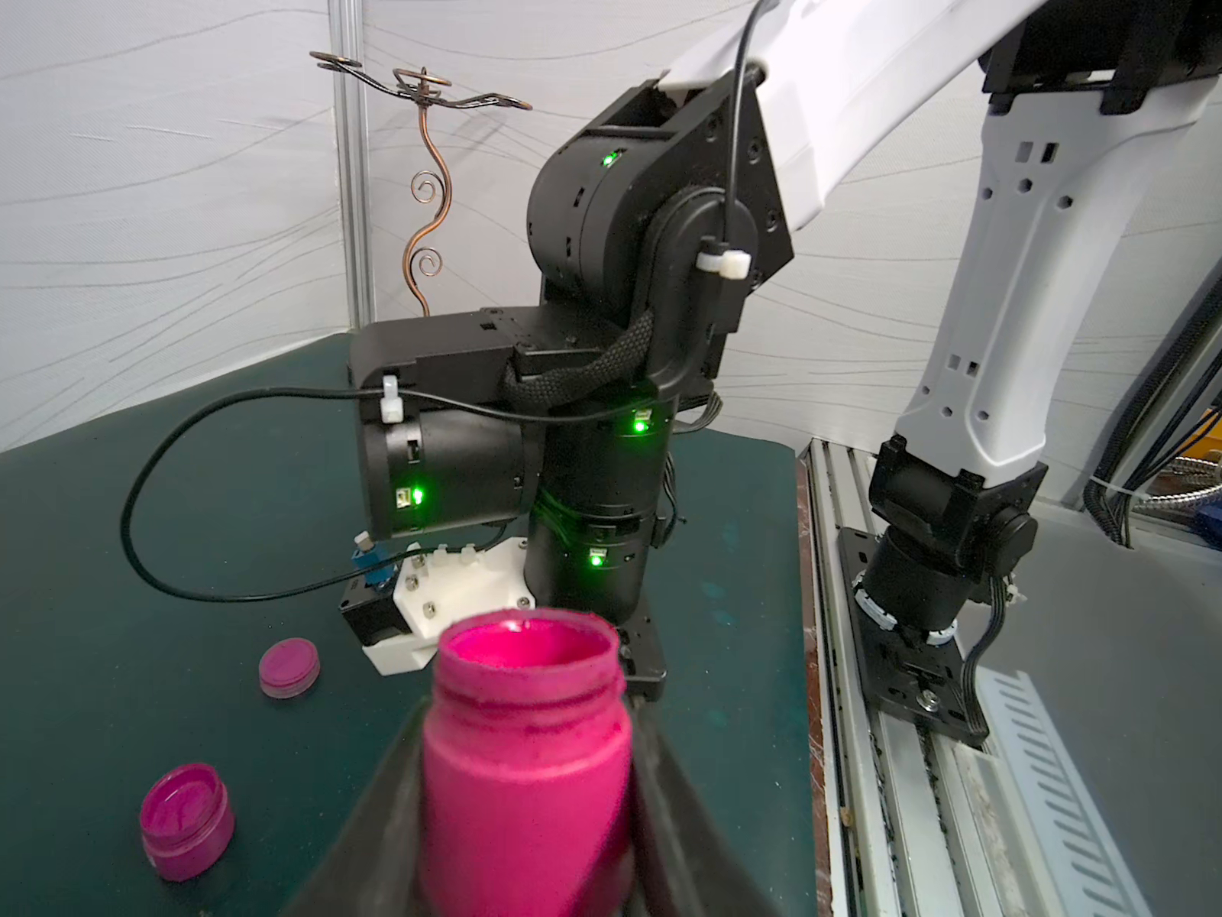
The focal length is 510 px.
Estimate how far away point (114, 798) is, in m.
0.251
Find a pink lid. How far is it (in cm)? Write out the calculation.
Position in the image: (292, 660)
Endpoints: (285, 640), (293, 696)
Size in the image = sqrt((293 - 285)**2 + (696 - 640)**2) = 57 px
True size ~ 3.3 cm
Distance from the camera = focal length * true size / size in the image = 510 * 3.3 / 57 = 29.5 cm
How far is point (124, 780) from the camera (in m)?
0.258
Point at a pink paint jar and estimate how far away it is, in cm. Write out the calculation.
Position in the image: (541, 759)
Endpoints: (422, 763), (630, 763)
Size in the image = 630 - 422 = 208 px
True size ~ 3.1 cm
Distance from the camera = focal length * true size / size in the image = 510 * 3.1 / 208 = 7.6 cm
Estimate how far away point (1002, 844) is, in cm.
27.3
